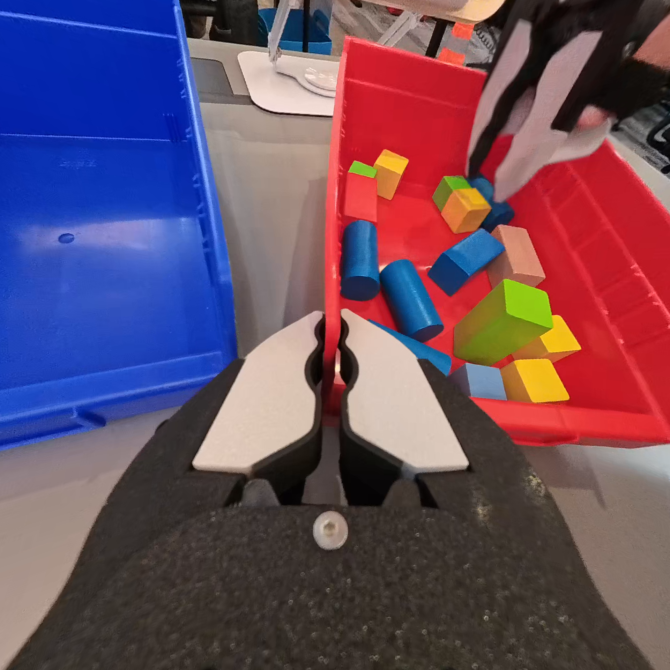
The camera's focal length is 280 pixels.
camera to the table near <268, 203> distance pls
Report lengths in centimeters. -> Around 26.8 cm.
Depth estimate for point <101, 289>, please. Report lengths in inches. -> 7.5 in or so.
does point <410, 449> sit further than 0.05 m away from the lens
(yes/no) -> yes
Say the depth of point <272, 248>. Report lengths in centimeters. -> 24.1 cm, roughly.
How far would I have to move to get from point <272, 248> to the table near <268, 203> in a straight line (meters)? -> Approximately 0.059 m.
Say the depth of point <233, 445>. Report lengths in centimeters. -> I'd say 6.7 cm.
